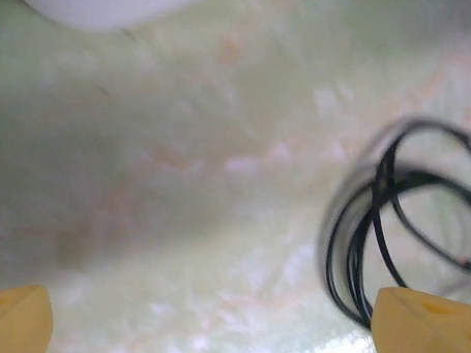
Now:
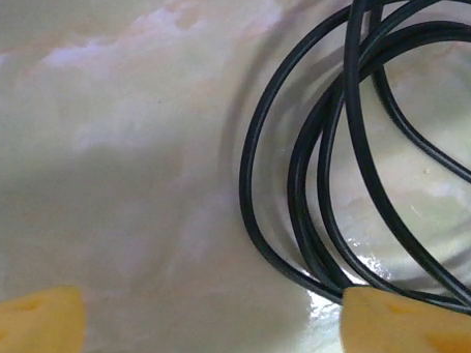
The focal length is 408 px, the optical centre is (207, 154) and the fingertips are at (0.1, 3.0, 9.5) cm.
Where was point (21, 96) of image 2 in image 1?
[211, 184]
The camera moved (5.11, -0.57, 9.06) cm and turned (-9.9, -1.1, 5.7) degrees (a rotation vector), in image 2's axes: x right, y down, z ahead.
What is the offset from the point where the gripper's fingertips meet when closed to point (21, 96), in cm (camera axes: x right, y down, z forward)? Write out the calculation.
Same point in image 1: (211, 184)
Lens distortion: small
Without the rotation = (211, 184) rotated by (9.9, 1.1, -5.7) degrees = (218, 112)
Shift in x = 218 - 21 = 197 px
Pixels from centre = 218 - 207 = 11 px
Depth = (focal length · move right - pixels from centre · move ahead) / shift = (408 · 5.11 - 11 · 9.06) / 197 = (2084.88 - 99.66) / 197 = 1985.22 / 197 = 10.1 cm
Right of the camera = (x - centre x) · depth / focal length = (21 - 207) · 10.1 / 408 = -4.6 cm
Down from the camera = (y - centre y) · depth / focal length = (96 - 154) · 10.1 / 408 = -1.4 cm
From the fingertips = (right, down, depth) - fingertips = (-4.6, -1.4, 10.1) - (0.1, 3.0, 9.5) = (-4.7, -4.4, 0.6) cm
Would closing now pinch that exact spot? no
